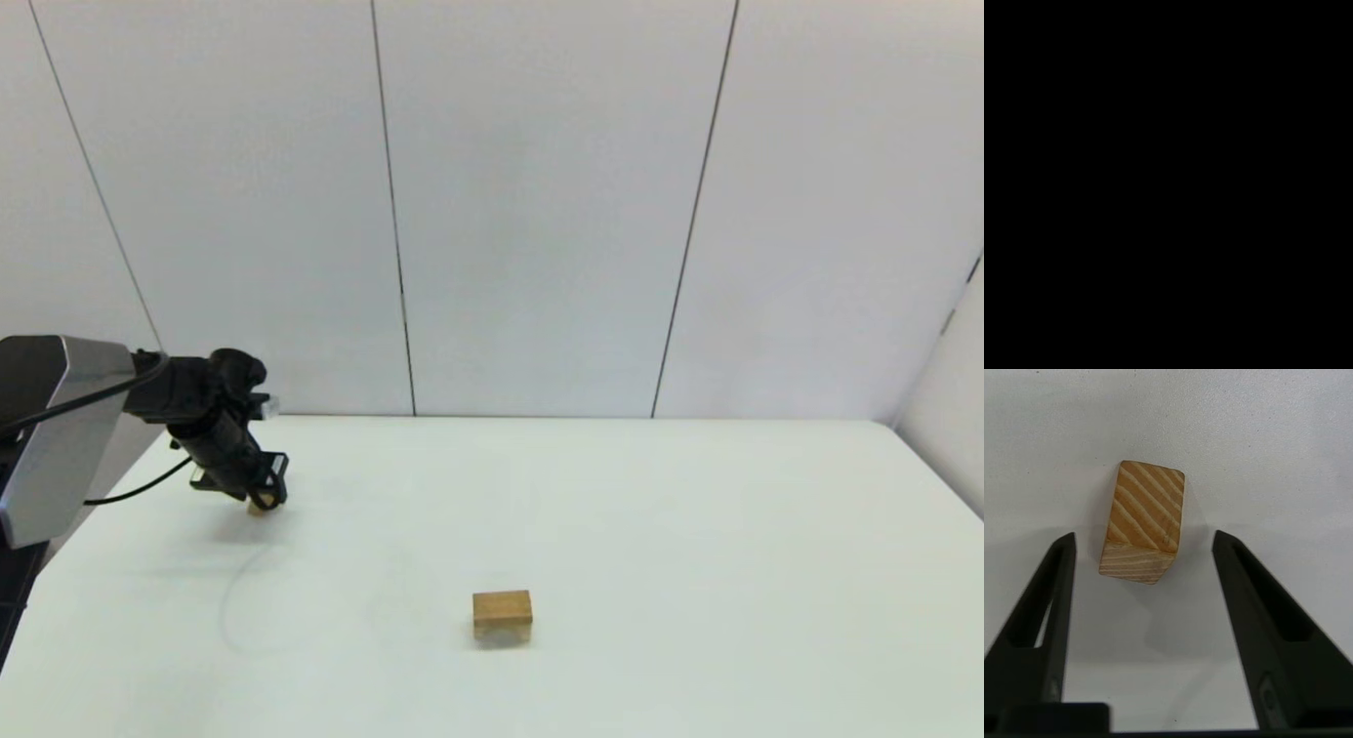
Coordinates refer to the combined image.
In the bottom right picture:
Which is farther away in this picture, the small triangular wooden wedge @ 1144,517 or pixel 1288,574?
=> pixel 1288,574
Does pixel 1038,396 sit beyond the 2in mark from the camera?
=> Yes.
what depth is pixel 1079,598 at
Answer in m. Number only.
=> 0.141
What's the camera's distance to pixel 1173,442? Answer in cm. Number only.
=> 12.4
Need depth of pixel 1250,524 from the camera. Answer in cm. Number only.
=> 13.9
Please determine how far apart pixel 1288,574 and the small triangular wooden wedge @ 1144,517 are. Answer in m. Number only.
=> 0.072
